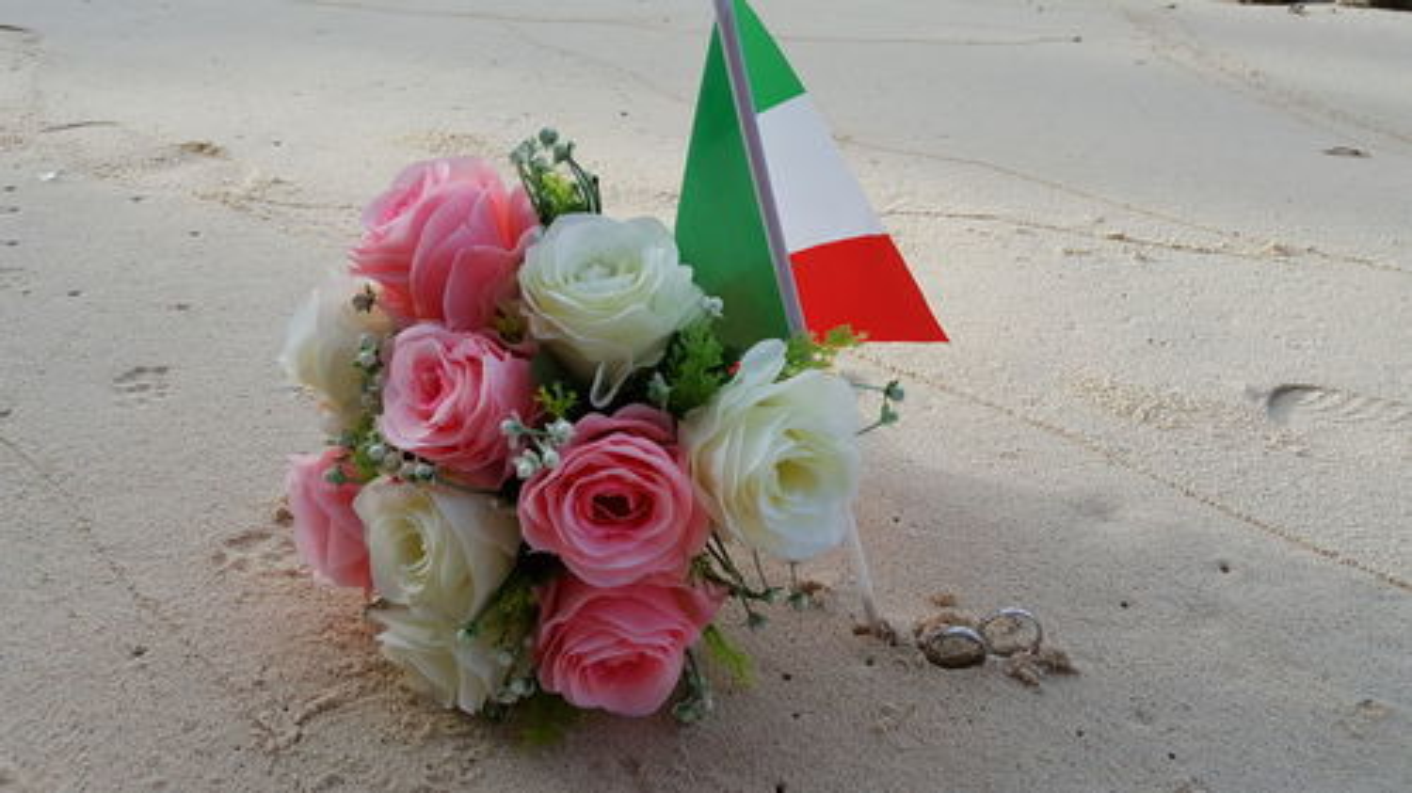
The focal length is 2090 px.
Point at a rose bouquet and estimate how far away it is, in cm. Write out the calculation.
Pixel: (554, 441)
Endpoints: (351, 255), (758, 622)
Size in pixels = √((758 - 351)² + (622 - 255)²) = 548 px
Actual size ≈ 18.8 cm
Depth = focal length × actual size / size in pixels = 2090 × 18.8 / 548 = 71.7 cm
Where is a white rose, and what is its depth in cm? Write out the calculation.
Pixel: (778, 455)
Endpoints: (755, 345), (800, 560)
Size in pixels = √((800 - 755)² + (560 - 345)²) = 220 px
Actual size ≈ 7.3 cm
Depth = focal length × actual size / size in pixels = 2090 × 7.3 / 220 = 69.3 cm
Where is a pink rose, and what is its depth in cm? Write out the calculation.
Pixel: (617, 500)
Endpoints: (535, 548), (684, 455)
Size in pixels = √((684 - 535)² + (548 - 455)²) = 176 px
Actual size ≈ 5.8 cm
Depth = focal length × actual size / size in pixels = 2090 × 5.8 / 176 = 68.9 cm
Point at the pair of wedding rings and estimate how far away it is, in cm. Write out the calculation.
Pixel: (984, 639)
Endpoints: (922, 650), (1043, 627)
Size in pixels = √((1043 - 922)² + (650 - 627)²) = 123 px
Actual size ≈ 4.7 cm
Depth = focal length × actual size / size in pixels = 2090 × 4.7 / 123 = 79.9 cm
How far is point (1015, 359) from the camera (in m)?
1.04
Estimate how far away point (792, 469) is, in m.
0.70
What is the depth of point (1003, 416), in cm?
98.2
